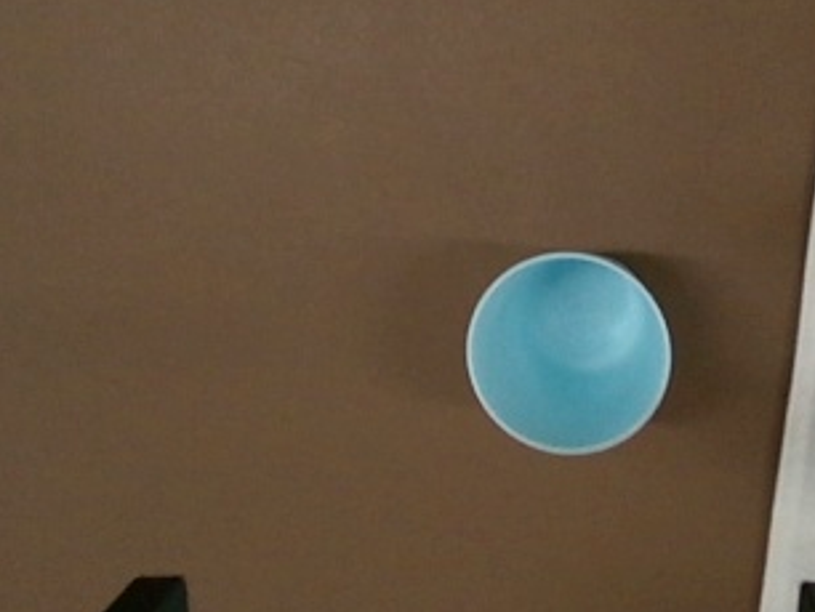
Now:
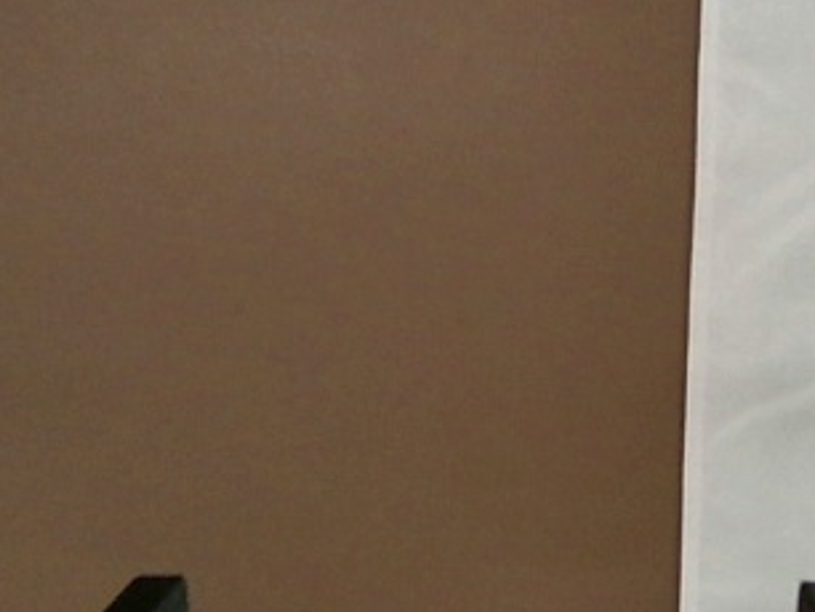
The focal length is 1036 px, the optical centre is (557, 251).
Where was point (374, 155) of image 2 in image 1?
[364, 291]
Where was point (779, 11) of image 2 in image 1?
out of view
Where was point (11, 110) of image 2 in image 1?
out of view
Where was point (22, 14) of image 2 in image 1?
out of view
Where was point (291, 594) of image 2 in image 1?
out of view
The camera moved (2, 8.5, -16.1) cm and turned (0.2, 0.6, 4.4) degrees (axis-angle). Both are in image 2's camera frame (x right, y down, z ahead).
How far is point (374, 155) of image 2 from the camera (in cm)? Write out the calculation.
Match in image 1: (364, 291)
Lens distortion: small
With the camera's turn undone = (364, 291) rotated by (-0.2, -0.6, -4.4) degrees = (357, 310)
Disparity in y = 310 - 155 = 155 px
Pixels from centre = 310 - 251 = 59 px
Depth = (focal length * move down - pixels from centre * move ahead) / disparity = (1036 * 8.5 - 59 * (-16.1)) / 155 = (8806 - (-949.9)) / 155 = 9755.9 / 155 = 62.9 cm
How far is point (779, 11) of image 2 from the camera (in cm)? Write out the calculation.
Match in image 1: out of view, so can't triangulate
Depth ~ 60.2 cm
